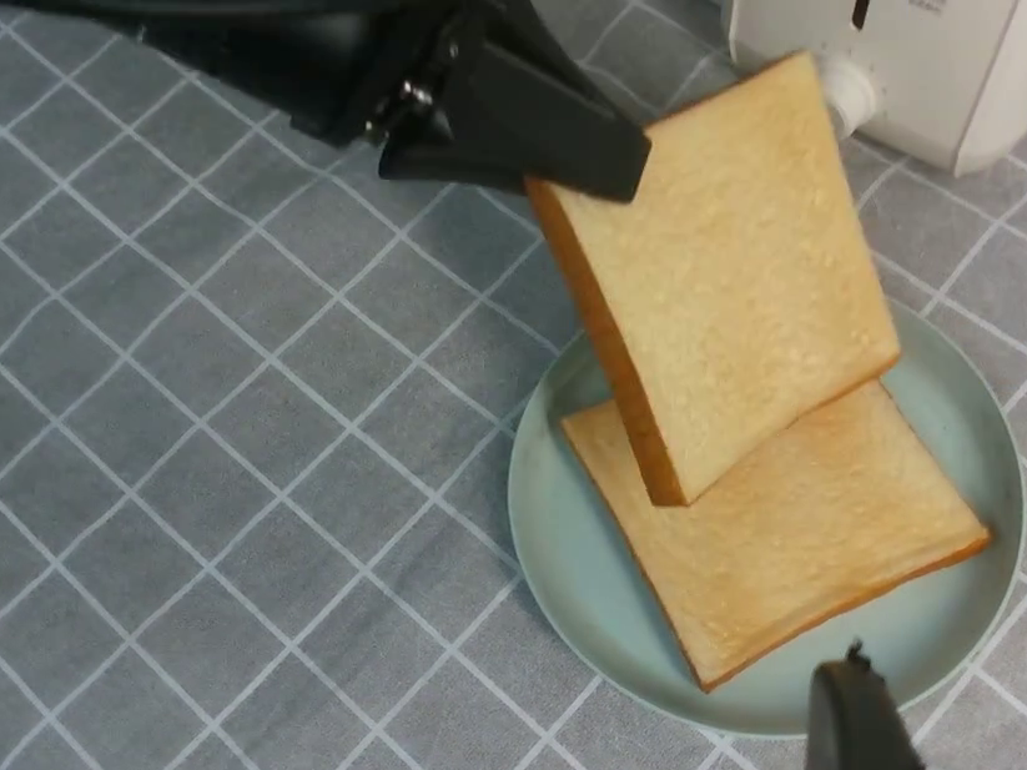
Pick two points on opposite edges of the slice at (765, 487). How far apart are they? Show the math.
Physical size ≈ 10.9 cm
Edge pixels: (635, 555), (902, 417)
Size in the image = √((902 - 635)² + (555 - 417)²) = 301 px
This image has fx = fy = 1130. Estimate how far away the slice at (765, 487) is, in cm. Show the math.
Depth = focal length · physical size / size in the image = 1130 · 10.9 / 301 = 40.9 cm
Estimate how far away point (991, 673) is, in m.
0.399
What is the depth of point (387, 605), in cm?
43.1
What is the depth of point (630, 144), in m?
0.346
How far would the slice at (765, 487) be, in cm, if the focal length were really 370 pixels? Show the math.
Depth = focal length · physical size / size in the image = 370 · 10.9 / 301 = 13.4 cm
